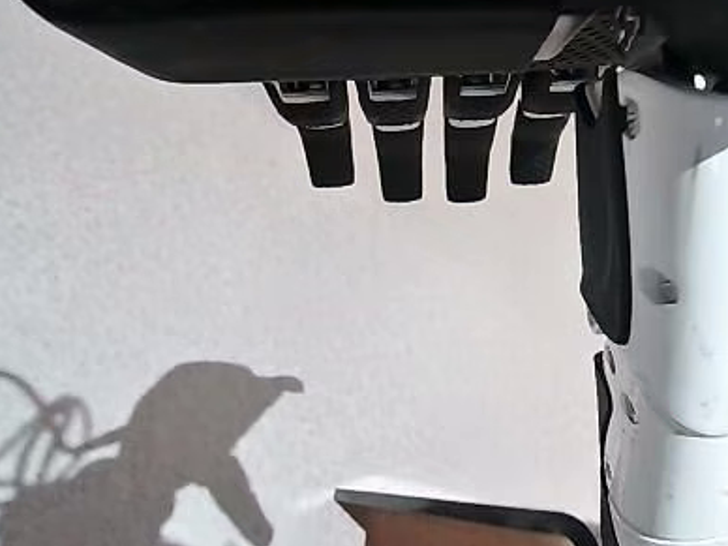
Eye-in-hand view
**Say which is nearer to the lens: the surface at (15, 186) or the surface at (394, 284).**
the surface at (15, 186)

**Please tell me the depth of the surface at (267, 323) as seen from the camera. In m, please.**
0.603 m

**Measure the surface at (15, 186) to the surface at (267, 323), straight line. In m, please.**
0.249 m

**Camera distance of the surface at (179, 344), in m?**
0.563 m

